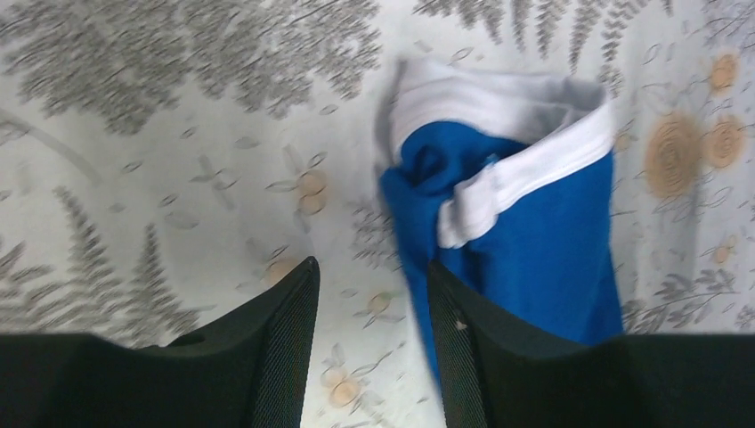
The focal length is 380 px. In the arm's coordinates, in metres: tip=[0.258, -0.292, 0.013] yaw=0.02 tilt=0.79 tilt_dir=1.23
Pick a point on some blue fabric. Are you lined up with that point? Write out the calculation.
Blue fabric: at (536, 265)
Going straight down, the gripper lands at: (365, 259)
Gap right in the picture ≈ 0.072 m
Gap up in the picture ≈ -0.004 m
Picture right, in the arm's axes = (cos(yaw), sin(yaw)) = (cos(0.02), sin(0.02)) = (1.000, 0.020)
Picture up, in the arm's axes = (-sin(yaw), cos(yaw)) = (-0.020, 1.000)
Move = gap right × picture right + gap up × picture up = 0.072 × (1.000, 0.020) + (-0.004) × (-0.020, 1.000) = (0.072, -0.003) m
Target = tip + move = (0.258, -0.292) + (0.072, -0.003) = (0.330, -0.295) m
Length of the move = √(0.072² + (-0.003)²) = 0.072 m
Lined up (within 0.02 m)? 0.072 ≥ 0.02, so no
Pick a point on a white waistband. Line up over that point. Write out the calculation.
White waistband: at (546, 111)
Going straight down, the gripper lands at: (365, 259)
Gap right in the picture ≈ 0.072 m
Gap up in the picture ≈ 0.061 m
Picture right, in the arm's axes = (cos(yaw), sin(yaw)) = (cos(0.02), sin(0.02)) = (1.000, 0.020)
Picture up, in the arm's axes = (-sin(yaw), cos(yaw)) = (-0.020, 1.000)
Move = gap right × picture right + gap up × picture up = 0.072 × (1.000, 0.020) + 0.061 × (-0.020, 1.000) = (0.071, 0.062) m
Target = tip + move = (0.258, -0.292) + (0.071, 0.062) = (0.329, -0.230) m
Length of the move = √(0.071² + 0.062²) = 0.094 m
Lined up already (within 0.02 m)? 0.094 ≥ 0.02, so no
